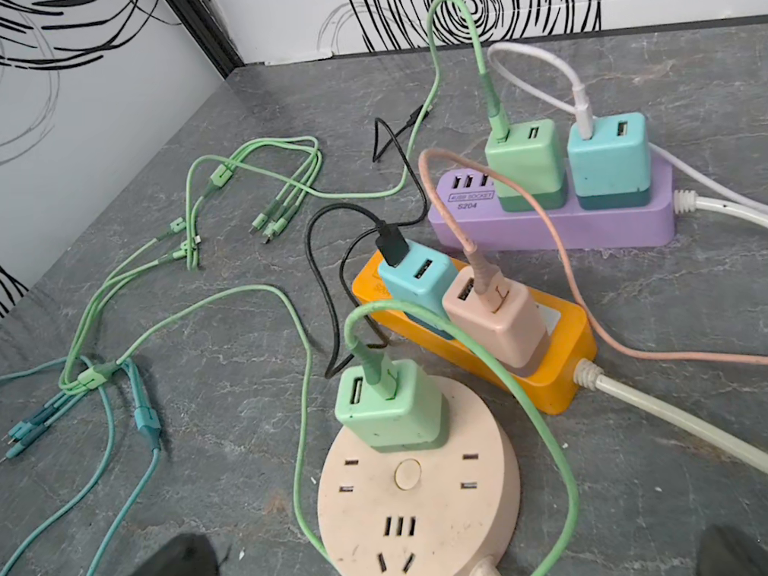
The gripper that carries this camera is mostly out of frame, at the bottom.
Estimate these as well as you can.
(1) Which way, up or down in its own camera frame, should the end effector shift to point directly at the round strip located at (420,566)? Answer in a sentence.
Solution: Pointing the TCP at the round strip located at (420,566) means moving it in the image down.
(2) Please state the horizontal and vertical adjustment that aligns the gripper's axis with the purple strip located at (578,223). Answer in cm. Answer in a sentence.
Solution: In the tool frame, pointing the fingers straight at the purple strip located at (578,223) calls for a shift of 7.9 cm right and 3.5 cm down.
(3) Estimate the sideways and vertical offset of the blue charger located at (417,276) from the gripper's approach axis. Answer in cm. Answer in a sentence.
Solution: In the gripper's frame, pointing the fingers straight at the blue charger located at (417,276) calls for a shift of 1.7 cm left and 3.9 cm down.
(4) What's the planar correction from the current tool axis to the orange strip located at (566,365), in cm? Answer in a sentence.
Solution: The alignment correction needed for the orange strip located at (566,365) in the end effector's frame is 5.8 cm right and 7.2 cm down.
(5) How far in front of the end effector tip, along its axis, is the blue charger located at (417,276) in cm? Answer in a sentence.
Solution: Measured along the approach axis, the fingertips are short of the blue charger located at (417,276) by 17.3 cm.
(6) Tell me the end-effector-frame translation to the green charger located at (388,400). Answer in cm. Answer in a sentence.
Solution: The TCP reaches the green charger located at (388,400) after a tool-frame translation of 2.7 cm left, 6.7 cm down and 11.6 cm forward.
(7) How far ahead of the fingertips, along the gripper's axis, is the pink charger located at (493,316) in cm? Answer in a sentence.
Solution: The fingertips would draw even with the pink charger located at (493,316) after a forward move of 13.4 cm.
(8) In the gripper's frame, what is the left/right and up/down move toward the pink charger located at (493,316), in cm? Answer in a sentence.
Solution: Aligning the claw with the pink charger located at (493,316) in the gripper's frame takes 2.0 cm right and 3.7 cm down.
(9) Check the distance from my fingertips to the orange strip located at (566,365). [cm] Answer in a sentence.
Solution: The separation between the fingertips and the orange strip located at (566,365) measures 17.2 cm.
